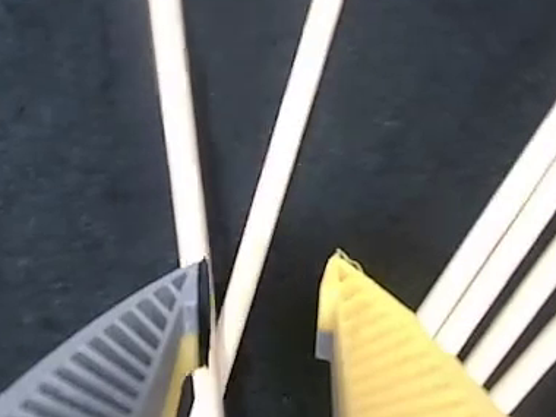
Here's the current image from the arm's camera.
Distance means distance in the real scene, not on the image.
How far does the spot at pixel (135, 288) sit from the spot at pixel (182, 0)? A rough figure will do. Answer: The distance is about 0.06 m.
Less than 0.063 m from the camera: is that where the spot at pixel (444, 392) is? Yes or no? Answer: no
Please give distance of the spot at pixel (47, 43) from the spot at pixel (444, 392). A rough figure will do. Answer: It's about 0.10 m.
What's the 3D distance the spot at pixel (387, 62) to the spot at pixel (419, 155)? A rough figure will do. Answer: My estimate is 0.02 m.
What depth would a depth sensor at the camera report for the spot at pixel (387, 62)? A rough figure will do. Answer: 0.13 m or so.
camera to the spot at pixel (135, 288) distance pls
A rough figure will do. Answer: That's 0.14 m.
I'd like the distance from the camera to the spot at pixel (182, 0). A rough figure will do. Answer: Somewhere near 0.13 m.
Give the depth of the spot at pixel (47, 43) relative to the camera. A rough figure will do. Answer: It's roughly 0.13 m from the lens.
